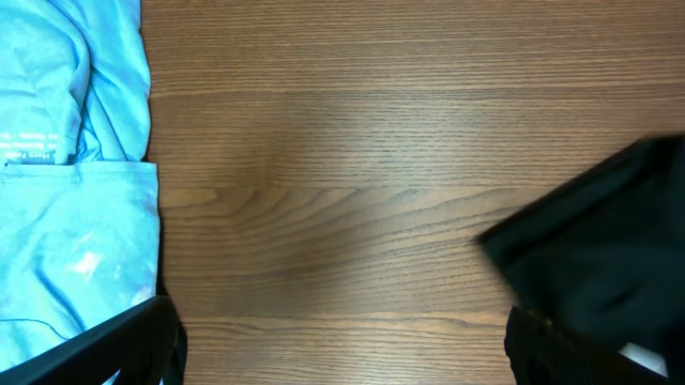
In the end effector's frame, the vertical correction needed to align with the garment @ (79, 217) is 3 inches down.
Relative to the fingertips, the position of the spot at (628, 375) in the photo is lower.
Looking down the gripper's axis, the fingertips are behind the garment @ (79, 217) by 7 inches.
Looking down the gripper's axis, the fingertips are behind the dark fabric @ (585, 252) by 8 inches.
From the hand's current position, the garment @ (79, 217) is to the left.
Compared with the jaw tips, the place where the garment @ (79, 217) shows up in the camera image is higher.
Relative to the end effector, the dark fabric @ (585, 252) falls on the right.
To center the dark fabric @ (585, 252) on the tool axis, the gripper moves 9 inches to the right and 5 inches down.
